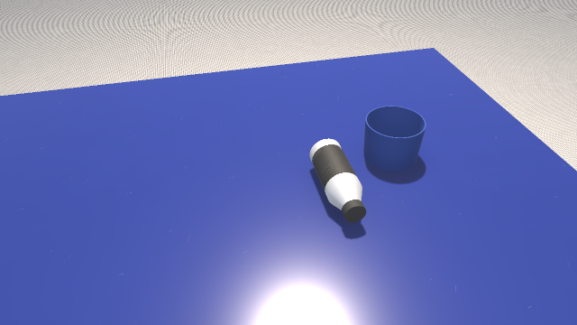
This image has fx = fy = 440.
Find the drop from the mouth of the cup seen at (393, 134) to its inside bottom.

5.9 cm

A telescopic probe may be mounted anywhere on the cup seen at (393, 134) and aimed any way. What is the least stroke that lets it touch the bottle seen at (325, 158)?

4.2 cm

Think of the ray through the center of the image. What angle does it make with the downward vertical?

52 degrees

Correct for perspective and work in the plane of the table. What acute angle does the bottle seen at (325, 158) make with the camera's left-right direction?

77 degrees

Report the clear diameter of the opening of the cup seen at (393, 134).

8.8 cm

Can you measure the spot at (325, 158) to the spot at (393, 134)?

16.9 cm

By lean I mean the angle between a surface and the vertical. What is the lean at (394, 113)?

2 degrees

